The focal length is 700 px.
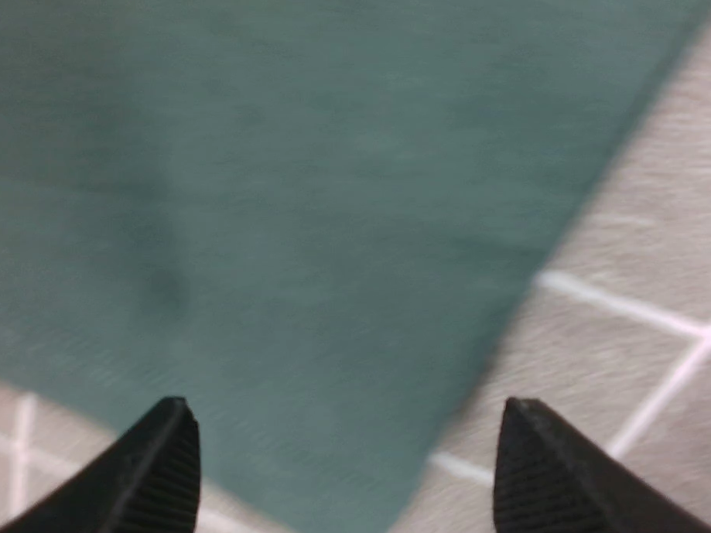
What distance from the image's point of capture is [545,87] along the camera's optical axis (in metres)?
0.108

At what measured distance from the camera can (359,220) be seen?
0.410 ft

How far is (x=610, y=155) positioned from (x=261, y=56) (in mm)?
58

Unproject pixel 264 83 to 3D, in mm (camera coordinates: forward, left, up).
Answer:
(115, 15, 30)

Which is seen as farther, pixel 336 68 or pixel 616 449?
pixel 616 449

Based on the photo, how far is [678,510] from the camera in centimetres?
8.3

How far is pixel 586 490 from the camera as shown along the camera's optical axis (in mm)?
86

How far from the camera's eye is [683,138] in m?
0.109

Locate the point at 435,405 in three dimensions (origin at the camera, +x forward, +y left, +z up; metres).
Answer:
(0.143, -0.016, -0.029)

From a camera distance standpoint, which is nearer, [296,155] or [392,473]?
[296,155]

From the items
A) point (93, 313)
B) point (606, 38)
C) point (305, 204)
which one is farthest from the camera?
point (93, 313)

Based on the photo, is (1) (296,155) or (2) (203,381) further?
(2) (203,381)

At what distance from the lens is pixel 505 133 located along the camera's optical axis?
11.3 centimetres

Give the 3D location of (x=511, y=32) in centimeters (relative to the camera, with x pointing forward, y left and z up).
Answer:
(10.5, -2.3, 3.5)

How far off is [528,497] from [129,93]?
0.302ft

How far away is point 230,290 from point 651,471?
92 millimetres

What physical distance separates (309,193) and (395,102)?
0.074 ft

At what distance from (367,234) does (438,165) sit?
0.060 ft

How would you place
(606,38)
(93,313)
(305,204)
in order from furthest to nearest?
(93,313)
(305,204)
(606,38)

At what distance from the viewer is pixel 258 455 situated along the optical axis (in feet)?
0.526

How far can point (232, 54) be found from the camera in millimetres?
114

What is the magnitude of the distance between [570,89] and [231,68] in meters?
0.054

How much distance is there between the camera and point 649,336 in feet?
0.420
